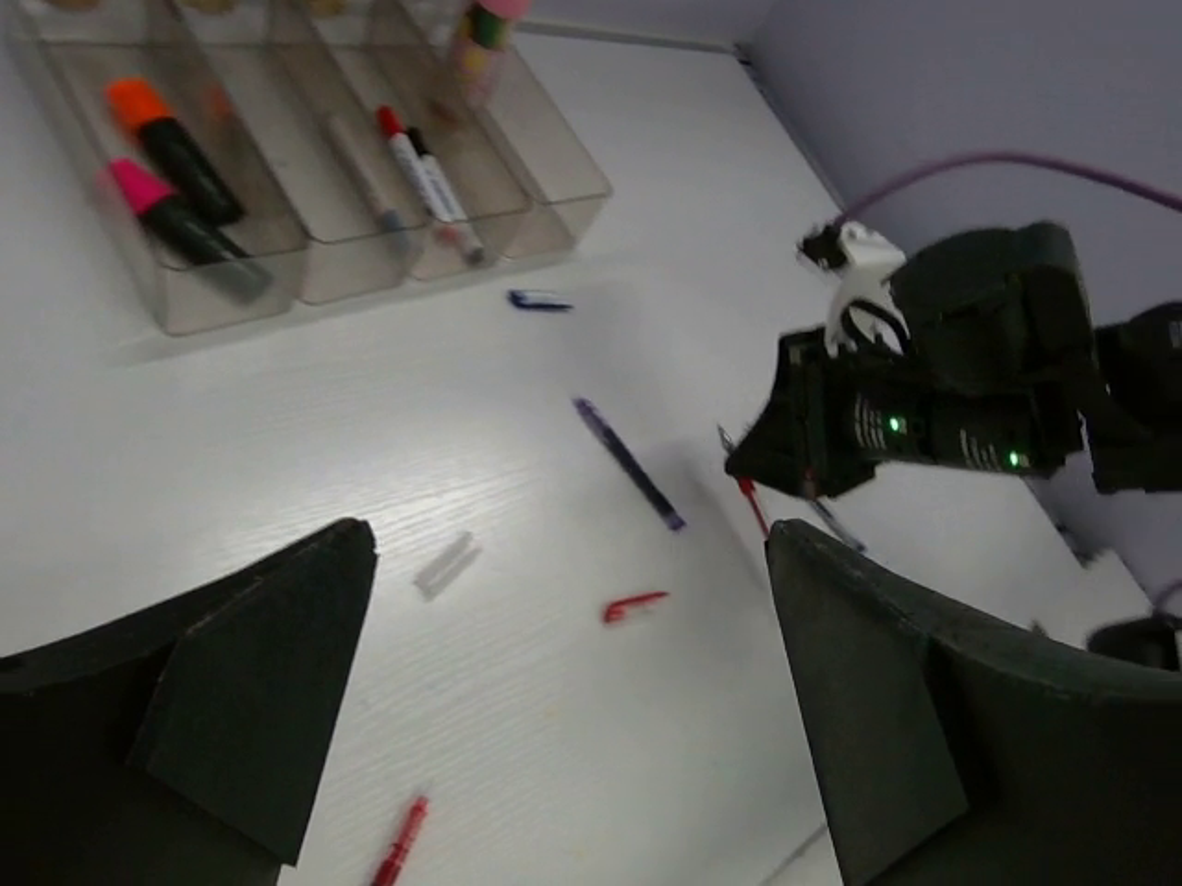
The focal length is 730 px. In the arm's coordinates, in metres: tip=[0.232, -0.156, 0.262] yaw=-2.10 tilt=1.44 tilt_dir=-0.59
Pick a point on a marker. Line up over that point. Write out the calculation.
Marker: pixel (154, 202)
Going straight down, the gripper lands at: (352, 733)
Error right in the picture ≈ -0.159 m
Error up in the picture ≈ 0.271 m
Picture right, in the arm's axes = (cos(yaw), sin(yaw)) = (cos(-2.10), sin(-2.10)) = (-0.505, -0.863)
Picture up, in the arm's axes = (-sin(yaw), cos(yaw)) = (0.863, -0.505)
Move = error right · picture right + error up · picture up = -0.159 · (-0.505, -0.863) + 0.271 · (0.863, -0.505) = (0.314, 0.000) m
Goal = tip + move = (0.232, -0.156) + (0.314, 0.000) = (0.546, -0.156) m
Length of the move = √(0.314² + 0.000²) = 0.314 m
Lined up to begin with (within 0.02 m)? 0.314 ≥ 0.02, so no
